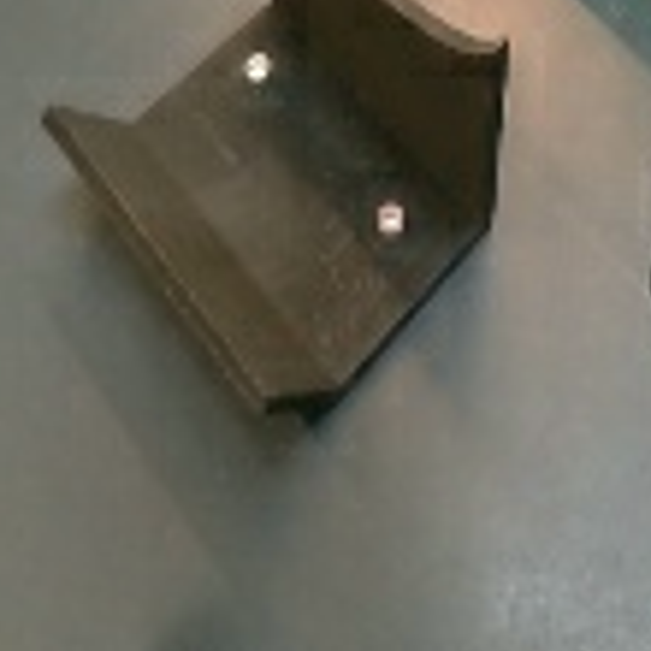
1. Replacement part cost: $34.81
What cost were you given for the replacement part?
$34.81
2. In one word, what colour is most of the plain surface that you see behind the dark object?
Grey
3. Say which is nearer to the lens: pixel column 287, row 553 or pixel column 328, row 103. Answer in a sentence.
Pixel column 287, row 553 is closest.
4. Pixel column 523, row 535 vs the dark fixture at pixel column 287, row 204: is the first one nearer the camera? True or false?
True.
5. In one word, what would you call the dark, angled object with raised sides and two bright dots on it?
Bracket
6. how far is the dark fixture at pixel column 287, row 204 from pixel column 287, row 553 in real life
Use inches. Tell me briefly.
Looks like 3.8 inches.
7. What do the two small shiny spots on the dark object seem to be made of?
Shiny metal
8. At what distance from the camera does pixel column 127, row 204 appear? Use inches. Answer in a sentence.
I'd say 12.2 inches.
